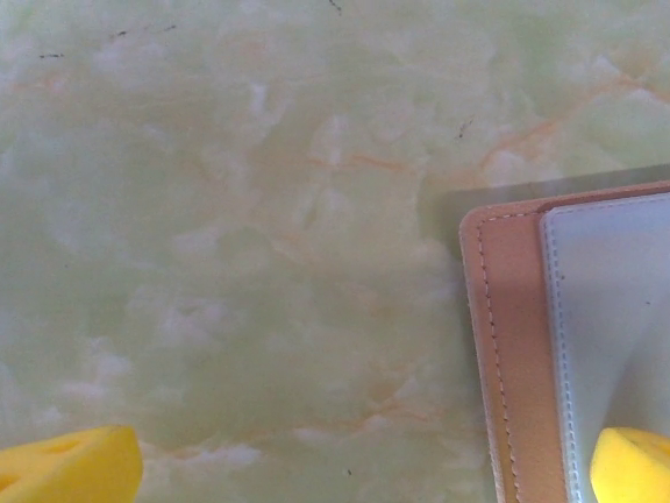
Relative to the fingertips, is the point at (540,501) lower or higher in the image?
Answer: In the image, the point at (540,501) appears lower than the fingertips.
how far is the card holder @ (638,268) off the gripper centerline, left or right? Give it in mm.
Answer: Lining my fingers up with the card holder @ (638,268) takes a sideways move of 57 millimeters right.
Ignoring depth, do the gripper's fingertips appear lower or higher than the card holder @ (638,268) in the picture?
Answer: In the picture, the gripper's fingertips appear lower than the card holder @ (638,268).
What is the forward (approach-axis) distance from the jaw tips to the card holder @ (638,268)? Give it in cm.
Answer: Depth-wise, along the approach, the card holder @ (638,268) lies in front of the fingers by 1.7 centimeters.
